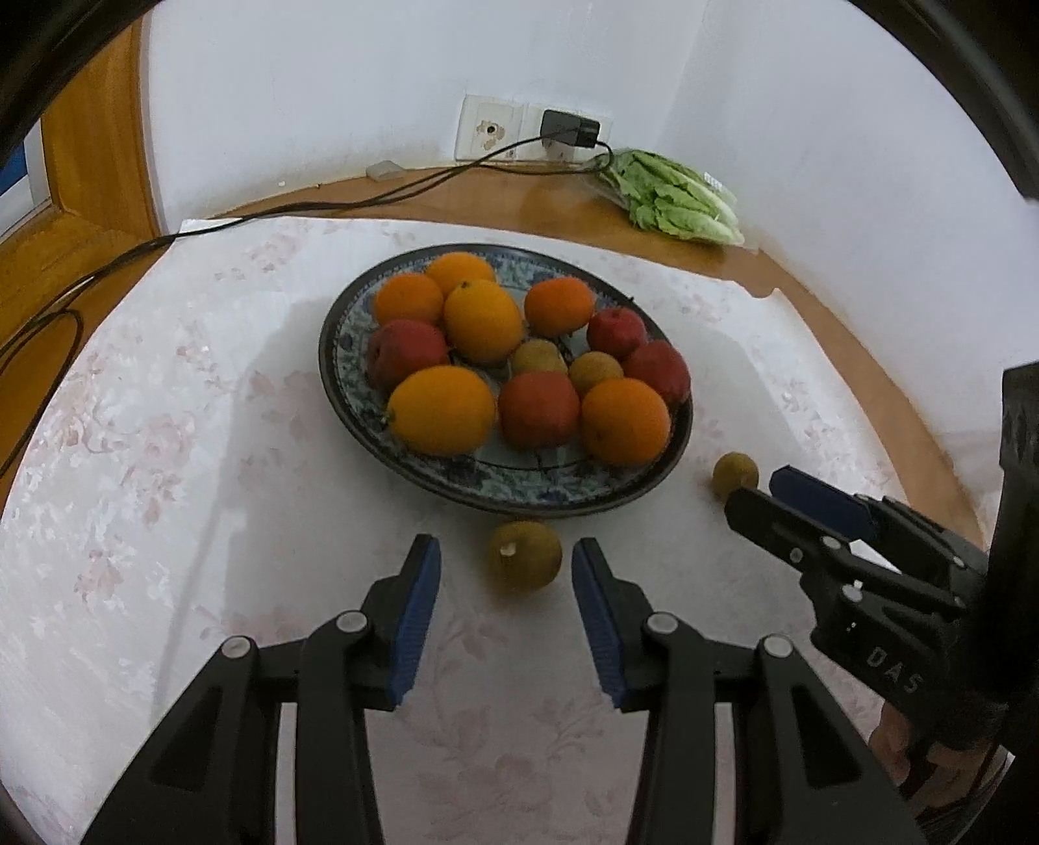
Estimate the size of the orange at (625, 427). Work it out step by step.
Physical size ≈ 3.3 cm
Edge pixels: (625, 377), (625, 465)
Size in pixels = 465 - 377 = 88 px
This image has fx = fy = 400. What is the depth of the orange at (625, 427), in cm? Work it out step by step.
Distance from the camera = focal length · physical size / size in pixels = 400 · 3.3 / 88 = 15.0 cm
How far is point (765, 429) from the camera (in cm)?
20.7
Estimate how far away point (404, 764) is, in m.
0.088
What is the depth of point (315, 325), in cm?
18.2
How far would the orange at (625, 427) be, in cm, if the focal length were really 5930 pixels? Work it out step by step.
Distance from the camera = focal length · physical size / size in pixels = 5930 · 3.3 / 88 = 222.4 cm
